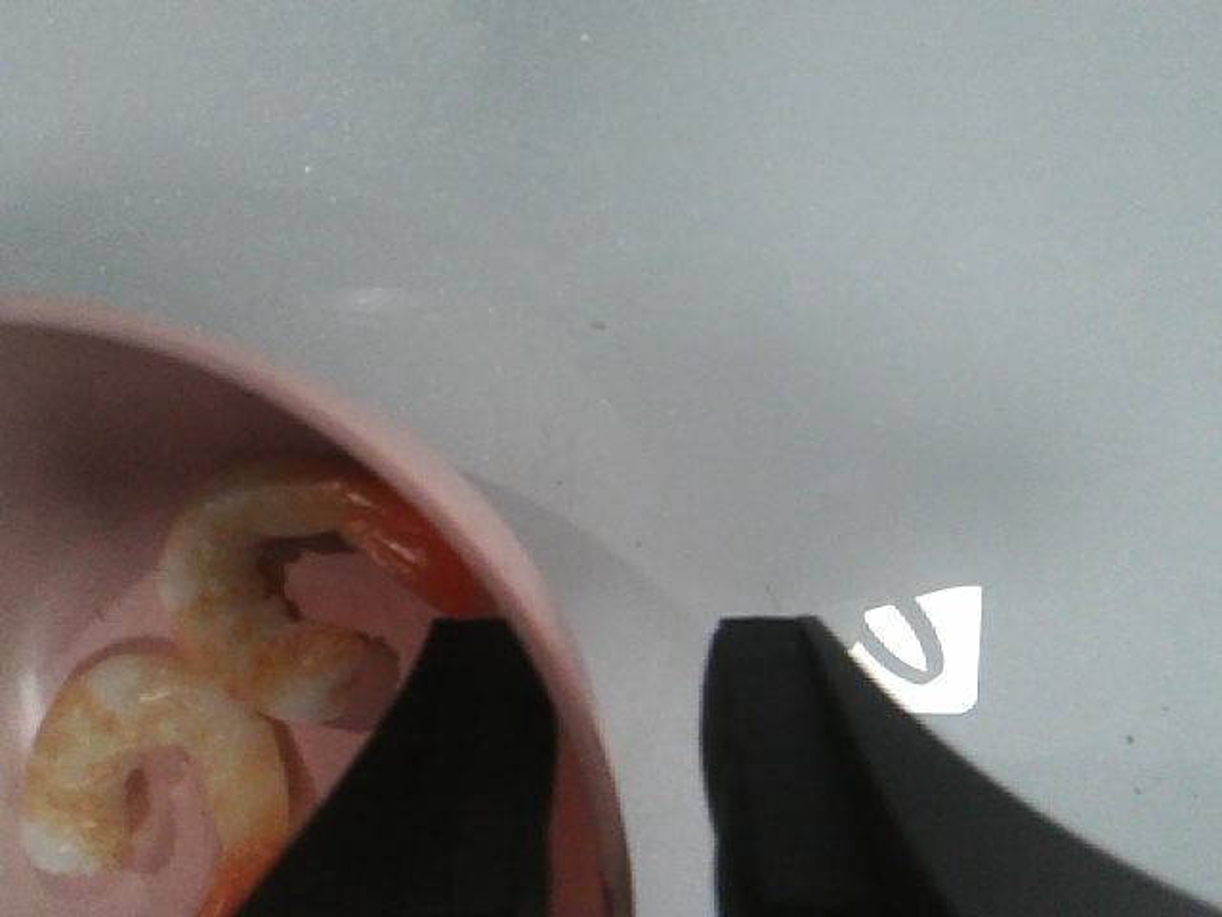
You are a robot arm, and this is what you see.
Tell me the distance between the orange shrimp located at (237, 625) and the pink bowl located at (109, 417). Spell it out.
four centimetres
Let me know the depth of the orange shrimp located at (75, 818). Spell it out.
sixteen centimetres
